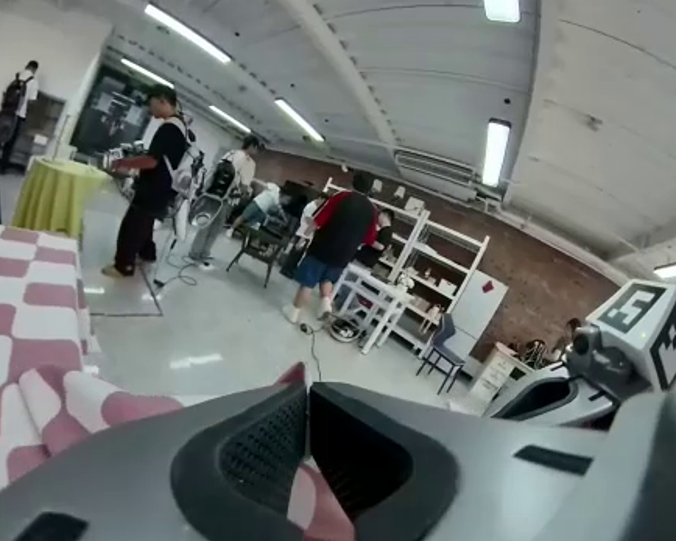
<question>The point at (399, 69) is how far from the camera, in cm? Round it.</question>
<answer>203 cm.</answer>
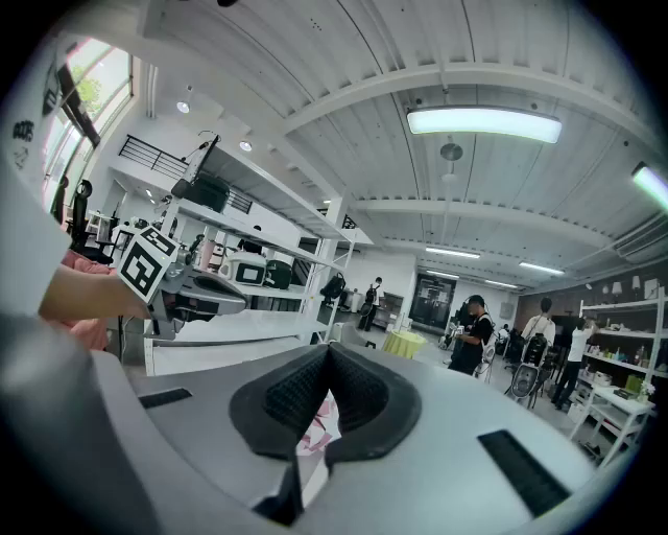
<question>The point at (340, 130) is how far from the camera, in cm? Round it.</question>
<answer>153 cm.</answer>
